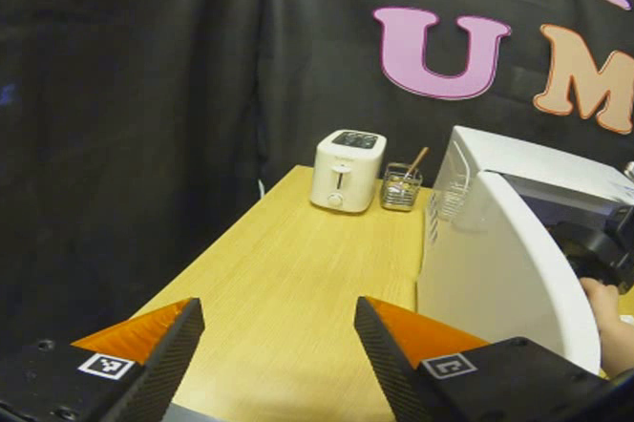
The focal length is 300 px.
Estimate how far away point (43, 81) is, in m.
0.308
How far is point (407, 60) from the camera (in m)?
0.605
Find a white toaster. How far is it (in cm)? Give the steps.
Pixel: (351, 148)
Edges: (314, 163), (378, 176)
Apparent size = √((378 - 314)² + (176 - 163)²) = 65 px
Physical size ≈ 12.4 cm
Depth = focal length · physical size / apparent size = 300 · 12.4 / 65 = 57.2 cm
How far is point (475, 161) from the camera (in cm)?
31.8
